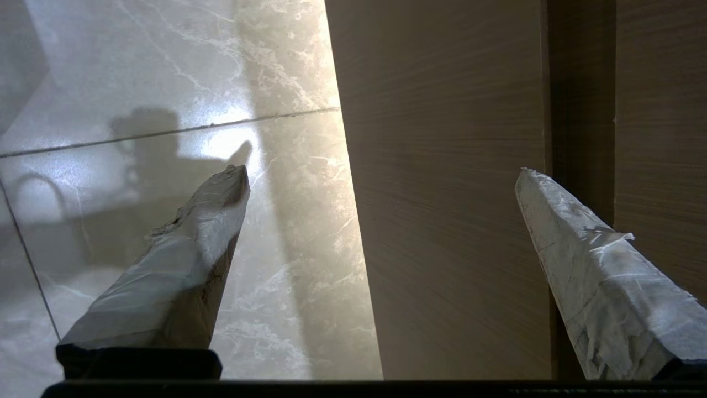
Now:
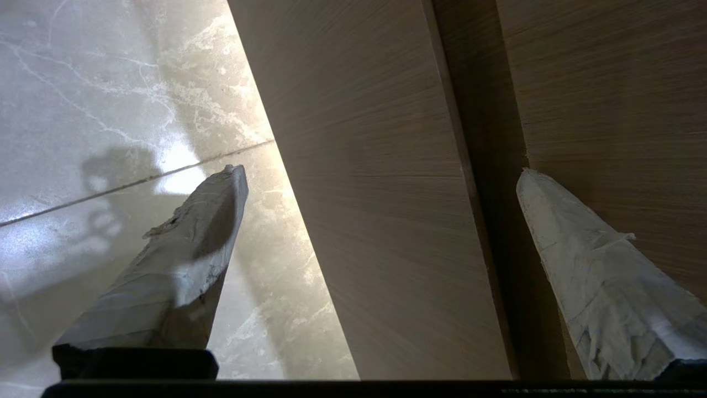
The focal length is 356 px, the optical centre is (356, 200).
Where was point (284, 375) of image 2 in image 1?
[300, 333]
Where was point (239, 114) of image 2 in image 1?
[300, 79]
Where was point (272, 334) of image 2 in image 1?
[295, 292]
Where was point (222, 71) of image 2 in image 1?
[291, 35]
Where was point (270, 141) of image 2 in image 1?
[325, 110]
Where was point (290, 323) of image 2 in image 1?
[313, 285]
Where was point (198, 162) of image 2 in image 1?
[255, 118]
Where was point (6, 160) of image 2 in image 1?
[93, 87]
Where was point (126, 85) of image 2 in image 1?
[204, 35]
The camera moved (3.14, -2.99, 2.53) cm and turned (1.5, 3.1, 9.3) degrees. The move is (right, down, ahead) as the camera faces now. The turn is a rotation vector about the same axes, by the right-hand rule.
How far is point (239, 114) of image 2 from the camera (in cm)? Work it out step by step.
In image 1: (300, 79)
Lens distortion: small
Corrected for the turn = (300, 79) rotated by (-1.5, -3.1, -9.3) degrees = (262, 100)
Disparity in x = 262 - 239 = 23 px
Pixels from centre = 262 - 356 = -94 px
Depth = (focal length * move right - pixels from centre * move ahead) / disparity = (356 * 3.14 - (-94) * 2.53) / 23 = (1117.84 - (-237.82)) / 23 = 1355.66 / 23 = 58.9 cm
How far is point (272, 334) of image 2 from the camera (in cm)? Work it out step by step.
In image 1: (295, 292)
Lens distortion: small
Corrected for the turn = (295, 292) rotated by (-1.5, -3.1, -9.3) degrees = (291, 313)
Disparity in y = 313 - 334 = -21 px
Pixels from centre = 313 - 200 = 113 px
Depth = (focal length * move down - pixels from centre * move ahead) / disparity = (356 * (-2.99) - 113 * 2.53) / (-21) = (-1064.44 - 285.89) / (-21) = -1350.33 / (-21) = 64.3 cm
